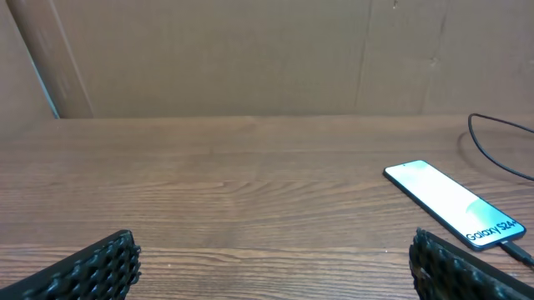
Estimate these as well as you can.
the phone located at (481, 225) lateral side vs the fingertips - Right.
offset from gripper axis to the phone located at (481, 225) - Right 245 mm, down 141 mm.
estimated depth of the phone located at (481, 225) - 308 mm.
